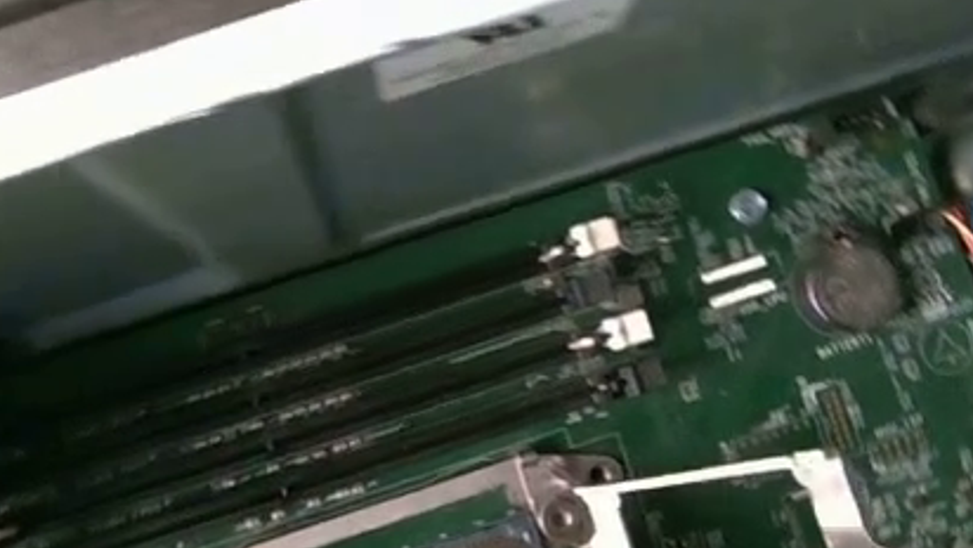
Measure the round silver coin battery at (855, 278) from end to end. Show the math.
True size ≈ 2.4 cm
Edges: (794, 278), (903, 278)
Apparent size = 903 - 794 = 109 px
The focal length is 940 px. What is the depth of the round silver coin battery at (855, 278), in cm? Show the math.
Depth = focal length · true size / apparent size = 940 · 2.4 / 109 = 20.7 cm
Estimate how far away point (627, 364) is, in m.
0.193
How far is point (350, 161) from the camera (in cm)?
13.7
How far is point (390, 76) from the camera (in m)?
0.105
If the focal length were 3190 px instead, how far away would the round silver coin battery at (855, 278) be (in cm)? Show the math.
Depth = focal length · true size / apparent size = 3190 · 2.4 / 109 = 70.2 cm
